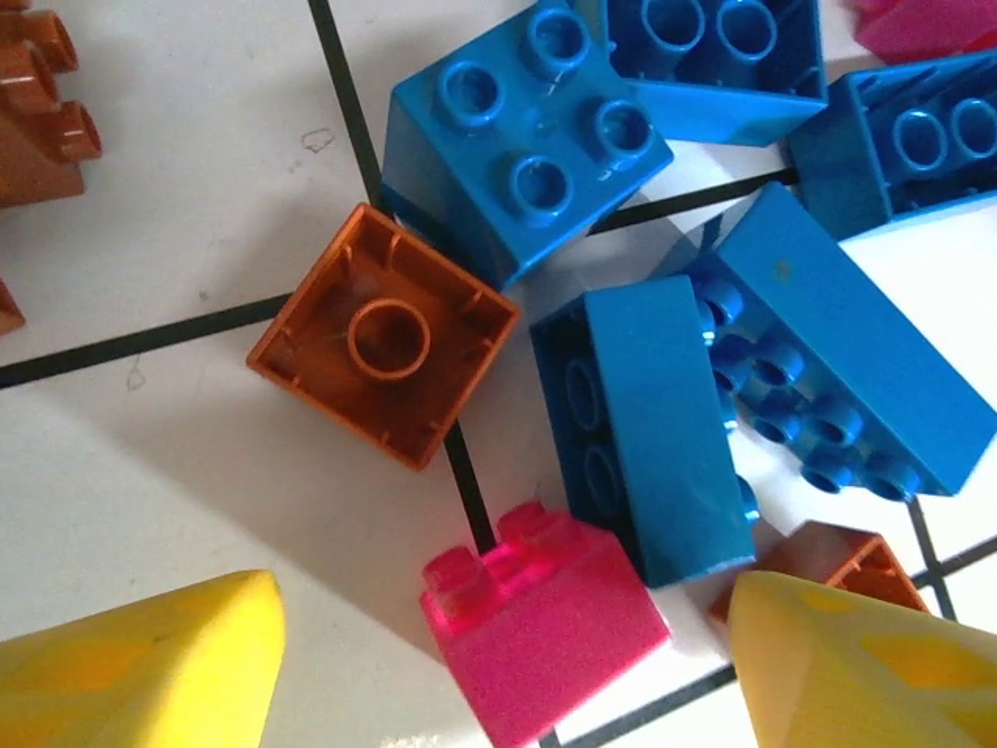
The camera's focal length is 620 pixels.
Q: With zero at the image's left edge, would a horizontal ruler reading at the orange-brown lego at <385, 338> exceed one at the blue brick at <634, 412>?
A: No
Q: If this image were a map with north pointing up, which of the blue lego at <521, 139> or the orange-brown lego at <385, 338> would lie further north?
A: The blue lego
Q: If the blue brick at <634, 412> were pushed directly away from the orange-brown lego at <385, 338>, would it move to the left or right in the image?
A: Right
